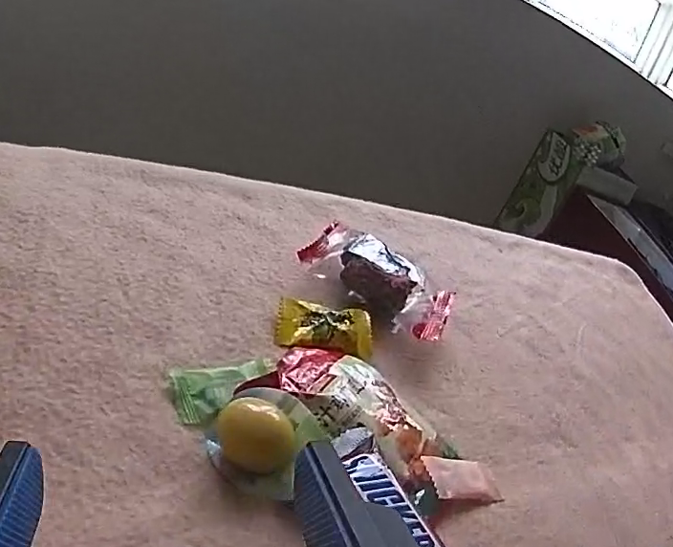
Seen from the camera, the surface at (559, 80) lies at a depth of thirty-nine inches.
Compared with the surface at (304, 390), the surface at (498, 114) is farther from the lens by twenty-nine inches.
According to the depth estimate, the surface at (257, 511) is eight inches from the camera.
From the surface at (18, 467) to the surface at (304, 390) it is six inches.
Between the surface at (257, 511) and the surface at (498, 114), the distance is thirty-six inches.
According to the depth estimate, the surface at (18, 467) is four inches from the camera.
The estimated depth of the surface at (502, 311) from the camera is fifteen inches.
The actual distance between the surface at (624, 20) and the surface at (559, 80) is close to fifty-one inches.
